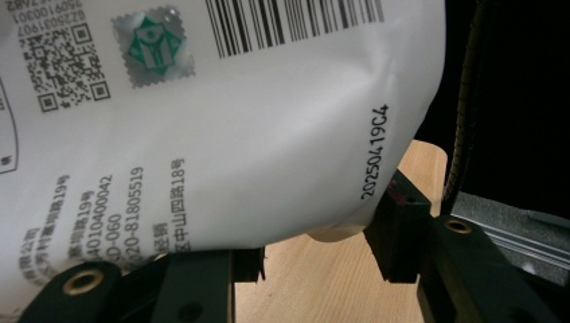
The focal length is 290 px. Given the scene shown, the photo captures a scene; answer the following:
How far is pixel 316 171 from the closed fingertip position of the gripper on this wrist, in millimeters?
56

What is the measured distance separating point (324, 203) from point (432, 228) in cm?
2.8

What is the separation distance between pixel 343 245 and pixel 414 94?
0.631ft

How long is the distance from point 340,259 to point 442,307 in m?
0.162

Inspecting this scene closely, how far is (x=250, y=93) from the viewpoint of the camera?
0.203 ft

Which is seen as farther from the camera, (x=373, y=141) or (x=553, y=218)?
(x=553, y=218)

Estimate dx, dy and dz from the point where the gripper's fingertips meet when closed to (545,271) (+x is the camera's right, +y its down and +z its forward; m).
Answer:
(0.774, 0.322, 0.761)

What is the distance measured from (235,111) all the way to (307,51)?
19 mm

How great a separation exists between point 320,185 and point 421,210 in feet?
0.094

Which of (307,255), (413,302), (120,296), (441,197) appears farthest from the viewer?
(441,197)

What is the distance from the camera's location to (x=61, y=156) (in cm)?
6.6

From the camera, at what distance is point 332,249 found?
0.757 ft

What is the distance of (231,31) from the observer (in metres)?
0.063

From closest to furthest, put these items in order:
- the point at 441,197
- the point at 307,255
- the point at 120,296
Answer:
the point at 120,296, the point at 307,255, the point at 441,197

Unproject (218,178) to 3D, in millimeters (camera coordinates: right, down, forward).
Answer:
(-13, 3, 57)

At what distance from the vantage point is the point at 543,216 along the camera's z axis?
1016mm

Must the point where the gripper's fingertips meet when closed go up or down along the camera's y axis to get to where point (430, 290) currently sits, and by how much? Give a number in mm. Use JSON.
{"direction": "down", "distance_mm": 24}

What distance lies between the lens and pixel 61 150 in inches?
2.62

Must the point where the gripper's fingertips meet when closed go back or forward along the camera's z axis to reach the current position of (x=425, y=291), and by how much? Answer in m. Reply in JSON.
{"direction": "back", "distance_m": 0.041}

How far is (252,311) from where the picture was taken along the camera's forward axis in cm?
18.9

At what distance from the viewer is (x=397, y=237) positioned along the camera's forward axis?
7.2cm

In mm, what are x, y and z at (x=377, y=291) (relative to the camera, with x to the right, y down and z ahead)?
(64, 90, 202)

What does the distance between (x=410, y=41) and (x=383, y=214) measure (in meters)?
0.043

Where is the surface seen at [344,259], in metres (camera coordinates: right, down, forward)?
(0.046, 0.074, 0.223)

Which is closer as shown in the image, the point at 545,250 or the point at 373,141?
the point at 373,141

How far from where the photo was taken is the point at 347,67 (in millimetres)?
58

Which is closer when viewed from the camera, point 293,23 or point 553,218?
point 293,23
